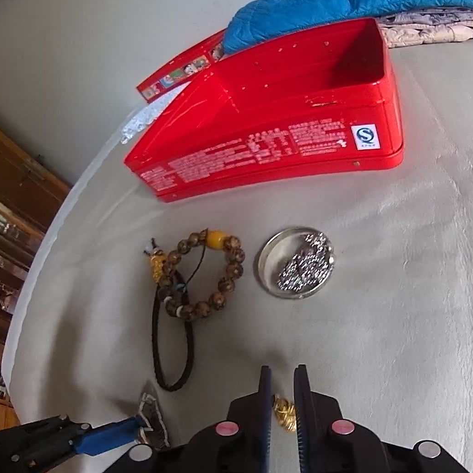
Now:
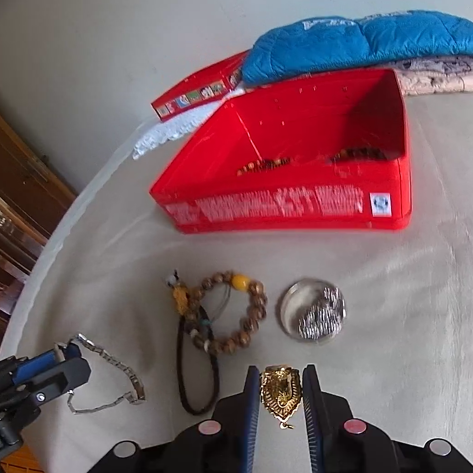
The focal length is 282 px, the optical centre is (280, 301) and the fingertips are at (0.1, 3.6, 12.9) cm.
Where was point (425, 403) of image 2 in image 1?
[438, 363]
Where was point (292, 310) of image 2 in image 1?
[272, 264]
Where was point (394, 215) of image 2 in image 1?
[384, 149]
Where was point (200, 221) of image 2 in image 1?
[177, 185]
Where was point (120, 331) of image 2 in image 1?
[103, 309]
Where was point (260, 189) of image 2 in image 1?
[232, 138]
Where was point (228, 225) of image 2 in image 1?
[206, 185]
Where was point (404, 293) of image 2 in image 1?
[403, 233]
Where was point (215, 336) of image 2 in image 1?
[190, 301]
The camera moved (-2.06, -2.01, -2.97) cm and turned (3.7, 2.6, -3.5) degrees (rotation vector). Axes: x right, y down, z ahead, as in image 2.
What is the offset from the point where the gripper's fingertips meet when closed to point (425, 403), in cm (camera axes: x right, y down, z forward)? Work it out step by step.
Match in image 1: (438, 363)
Lens distortion: too large to triangulate
Depth by eye ~ 14.4 cm
Right of the camera ~ 8.6 cm
Down from the camera ~ 6.1 cm
Offset = (right, down, depth) - fingertips = (8.6, 6.1, 14.4) - (0.1, 3.6, 12.9) = (8.5, 2.5, 1.5) cm
Between the fingers? no
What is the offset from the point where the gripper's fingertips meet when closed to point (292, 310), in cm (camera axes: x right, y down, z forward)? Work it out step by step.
Match in image 1: (272, 264)
Lens distortion: small
Without the rotation = (272, 264) rotated by (-3.7, -2.6, 3.5) degrees = (261, 282)
Parallax in x = 261 - 292 = -31 px
Pixels from centre = 261 - 280 = -19 px
Depth = (focal length * move right - pixels from centre * move ahead) / parallax = (282 * (-2.06) - (-19) * (-2.97)) / (-31) = (-580.92 - 56.43) / (-31) = -637.35 / (-31) = 20.6 cm
Right of the camera = (x - centre x) * depth / focal length = (292 - 280) * 20.6 / 282 = 0.9 cm
Down from the camera = (y - centre y) * depth / focal length = (310 - 301) * 20.6 / 282 = 0.7 cm
Offset = (right, down, depth) - fingertips = (0.9, 0.7, 20.6) - (0.1, 3.6, 12.9) = (0.8, -2.9, 7.7) cm
Between the fingers? no
